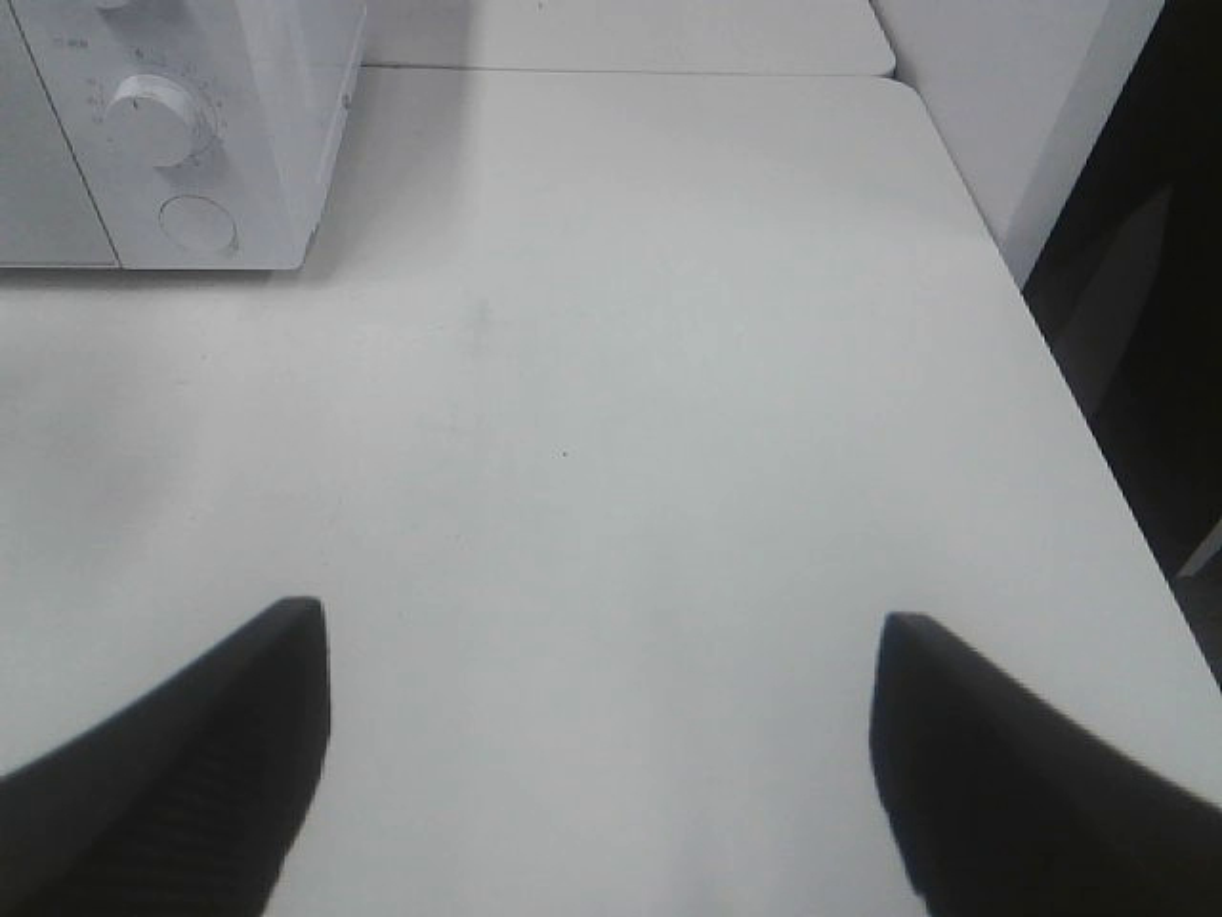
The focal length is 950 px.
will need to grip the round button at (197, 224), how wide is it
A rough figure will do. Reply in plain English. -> The round button at (197, 224) measures 3cm across.
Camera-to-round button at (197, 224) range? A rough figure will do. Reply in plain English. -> The range from the camera to the round button at (197, 224) is 47cm.
